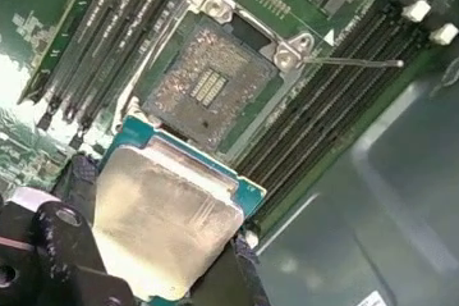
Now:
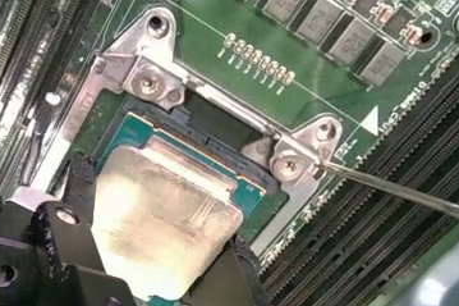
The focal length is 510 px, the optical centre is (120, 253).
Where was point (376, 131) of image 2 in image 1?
[332, 43]
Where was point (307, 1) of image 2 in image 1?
out of view
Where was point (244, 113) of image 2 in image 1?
[262, 28]
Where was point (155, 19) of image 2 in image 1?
out of view
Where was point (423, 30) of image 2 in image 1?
out of view
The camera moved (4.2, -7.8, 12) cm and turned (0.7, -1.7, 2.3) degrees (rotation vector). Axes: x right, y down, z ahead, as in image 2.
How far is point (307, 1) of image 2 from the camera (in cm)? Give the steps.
Same point in image 1: out of view, so can't triangulate
Depth by eye ≈ 12.4 cm
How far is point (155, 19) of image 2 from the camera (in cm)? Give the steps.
Same point in image 1: out of view, so can't triangulate
Depth by eye ≈ 13.0 cm
